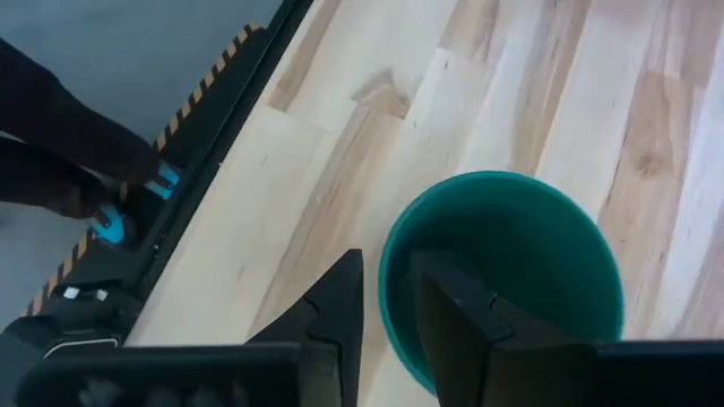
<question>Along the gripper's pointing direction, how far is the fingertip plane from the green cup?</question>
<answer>2.8 cm</answer>
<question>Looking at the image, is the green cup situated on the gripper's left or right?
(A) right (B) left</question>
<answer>(A) right</answer>
